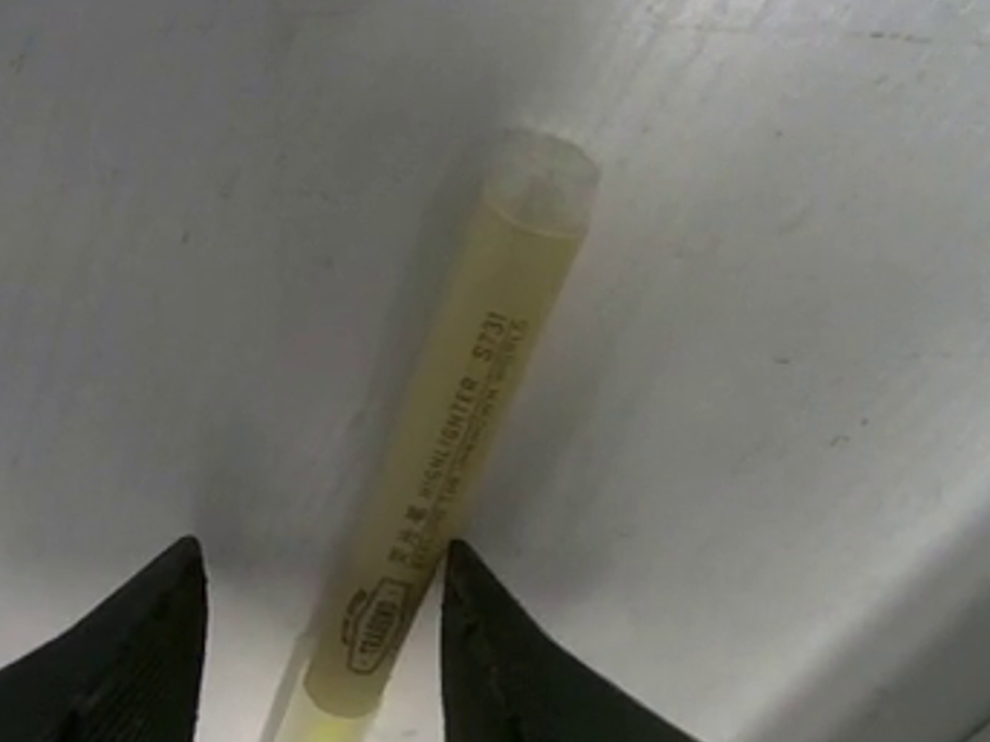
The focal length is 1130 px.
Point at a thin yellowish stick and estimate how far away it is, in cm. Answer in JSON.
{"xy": [425, 492], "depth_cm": 13.2}
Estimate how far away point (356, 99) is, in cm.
11.3
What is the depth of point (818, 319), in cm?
12.3
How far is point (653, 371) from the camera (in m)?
0.128
